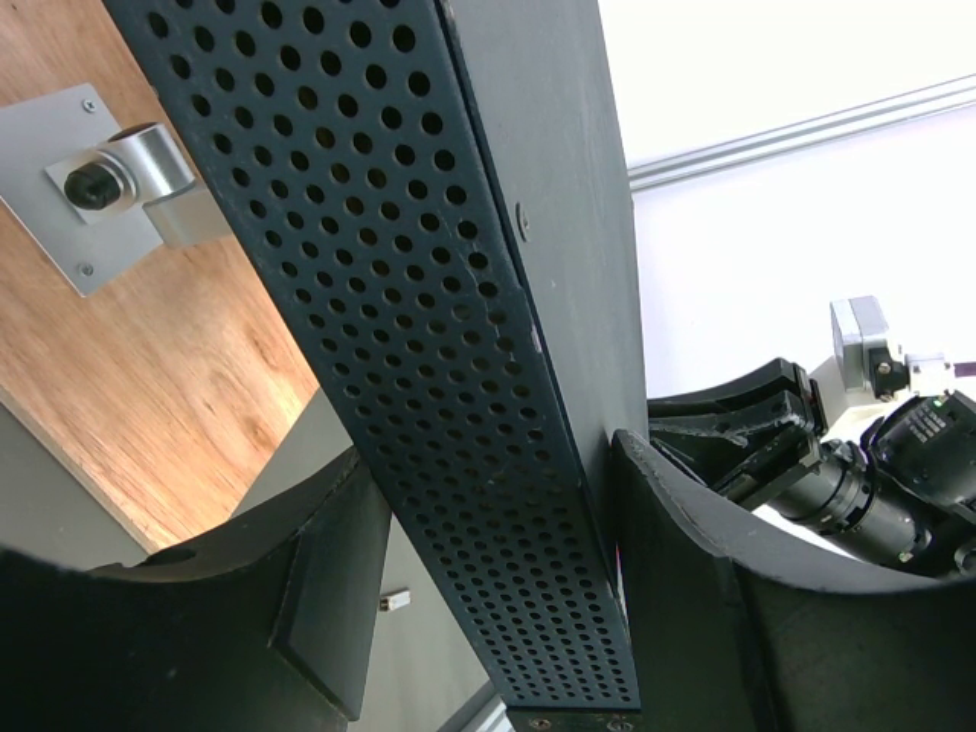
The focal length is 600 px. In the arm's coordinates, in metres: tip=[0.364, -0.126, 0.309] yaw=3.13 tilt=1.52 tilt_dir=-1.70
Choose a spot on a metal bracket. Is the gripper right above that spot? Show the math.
Metal bracket: pixel (99, 191)
Where the gripper would land: left of the picture
Gap right in the picture ≈ -0.016 m, after correcting for the viewing angle (in raw pixels, the point is right of the landing spot)
Gap up in the picture ≈ 0.184 m
Picture right, in the arm's axes = (cos(yaw), sin(yaw)) = (cos(3.13), sin(3.13)) = (-1.000, 0.012)
Picture up, in the arm's axes = (-sin(yaw), cos(yaw)) = (-0.012, -1.000)
Move = gap right * picture right + gap up * picture up = -0.016 * (-1.000, 0.012) + 0.184 * (-0.012, -1.000) = (0.014, -0.184) m
New position = tip + move = (0.364, -0.126) + (0.014, -0.184) = (0.378, -0.310) m
Distance to move = sqrt(0.014^2 + (-0.184)^2) = 0.185 m
Lined up (within 0.02 m)? 0.185 >= 0.02, so no
